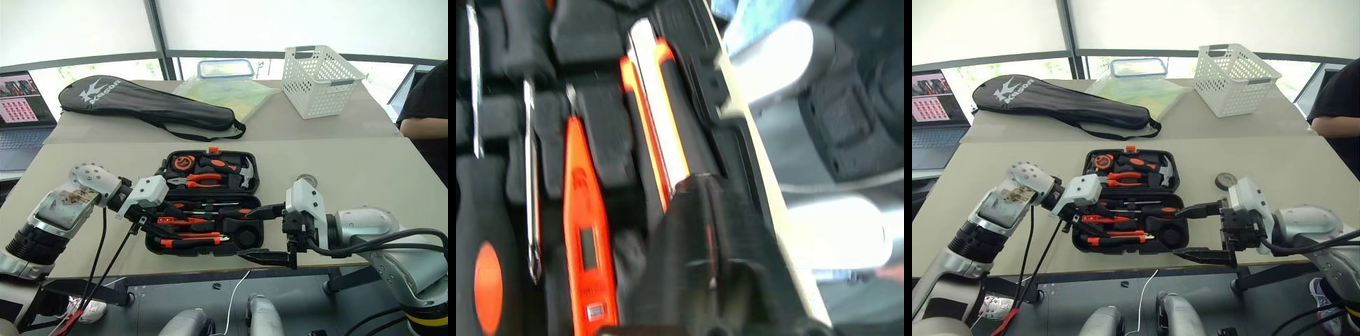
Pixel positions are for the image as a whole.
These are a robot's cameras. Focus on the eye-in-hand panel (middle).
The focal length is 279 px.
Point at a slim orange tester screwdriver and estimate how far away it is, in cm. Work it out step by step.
Pixel: (585, 223)
Opposite edges: (564, 211), (603, 207)
Span in pixels = √((603 − 564)² + (211 − 207)²) = 39 px
Real span ≈ 1.6 cm
Distance from the camera = focal length × real span / span in pixels = 279 × 1.6 / 39 = 11.4 cm
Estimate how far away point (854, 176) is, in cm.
29.0
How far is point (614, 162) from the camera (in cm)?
12.2
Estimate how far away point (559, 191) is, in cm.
12.1
